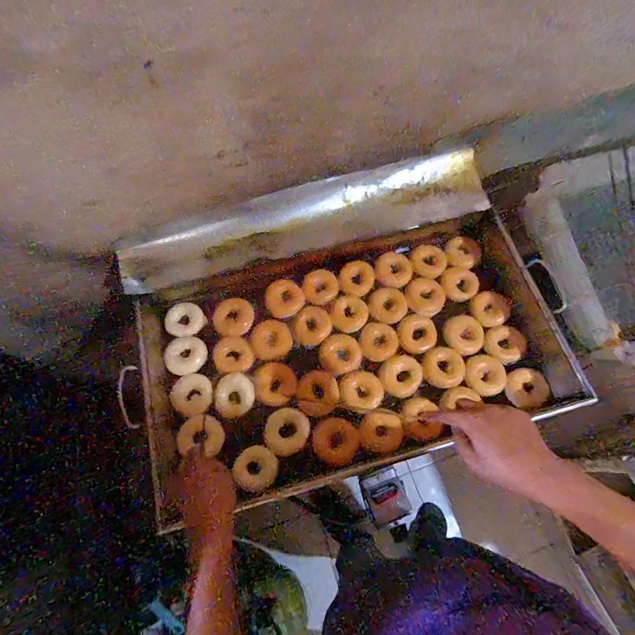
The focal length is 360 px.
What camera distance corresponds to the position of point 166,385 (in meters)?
0.753

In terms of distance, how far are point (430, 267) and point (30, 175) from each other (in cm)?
83.2

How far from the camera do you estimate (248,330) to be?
849mm

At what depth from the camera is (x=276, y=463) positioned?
740mm

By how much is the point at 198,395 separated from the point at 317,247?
0.433 m

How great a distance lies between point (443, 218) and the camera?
2.881 feet

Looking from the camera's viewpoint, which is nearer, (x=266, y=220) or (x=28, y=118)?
(x=28, y=118)

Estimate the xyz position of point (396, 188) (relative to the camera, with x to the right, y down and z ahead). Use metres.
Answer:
(0.183, -0.300, 0.829)

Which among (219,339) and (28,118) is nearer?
(28,118)

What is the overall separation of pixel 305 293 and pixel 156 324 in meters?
0.349

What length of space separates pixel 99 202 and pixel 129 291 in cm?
18.5

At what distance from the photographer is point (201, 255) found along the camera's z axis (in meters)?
0.825

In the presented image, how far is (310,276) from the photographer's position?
0.874 m

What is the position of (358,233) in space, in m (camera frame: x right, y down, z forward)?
(0.099, -0.203, 0.860)

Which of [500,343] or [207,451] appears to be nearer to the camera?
[207,451]

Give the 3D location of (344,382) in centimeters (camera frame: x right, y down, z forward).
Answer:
(6.2, 14.6, 80.8)

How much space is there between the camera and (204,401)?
77.4 centimetres

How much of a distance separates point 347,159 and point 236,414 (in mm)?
604

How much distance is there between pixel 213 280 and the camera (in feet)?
2.782

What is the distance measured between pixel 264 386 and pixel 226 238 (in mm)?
351

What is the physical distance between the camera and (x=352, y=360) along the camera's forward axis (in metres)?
0.818
